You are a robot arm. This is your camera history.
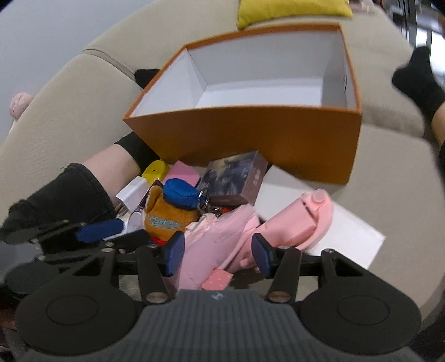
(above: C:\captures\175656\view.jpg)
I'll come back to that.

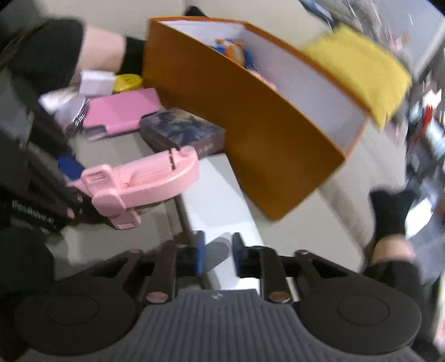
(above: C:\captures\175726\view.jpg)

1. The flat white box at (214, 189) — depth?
around 20.0 centimeters
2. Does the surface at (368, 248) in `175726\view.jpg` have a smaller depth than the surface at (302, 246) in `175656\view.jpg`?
nope
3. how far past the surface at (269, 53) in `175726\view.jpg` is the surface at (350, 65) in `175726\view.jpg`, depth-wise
around 25.8 centimeters
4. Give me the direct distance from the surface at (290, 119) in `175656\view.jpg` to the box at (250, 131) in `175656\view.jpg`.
around 4.7 centimeters
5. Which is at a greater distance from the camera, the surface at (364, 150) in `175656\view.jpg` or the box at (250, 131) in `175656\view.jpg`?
the surface at (364, 150) in `175656\view.jpg`
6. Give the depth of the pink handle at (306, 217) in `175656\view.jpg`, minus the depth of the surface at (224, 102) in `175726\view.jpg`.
-3.1 centimeters
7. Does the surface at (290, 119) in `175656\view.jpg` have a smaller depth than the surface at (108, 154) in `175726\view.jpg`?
yep
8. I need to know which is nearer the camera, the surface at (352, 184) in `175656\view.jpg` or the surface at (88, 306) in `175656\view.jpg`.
the surface at (88, 306) in `175656\view.jpg`
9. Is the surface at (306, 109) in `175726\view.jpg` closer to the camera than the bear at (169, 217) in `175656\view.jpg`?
nope
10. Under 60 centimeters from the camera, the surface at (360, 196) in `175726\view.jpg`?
yep
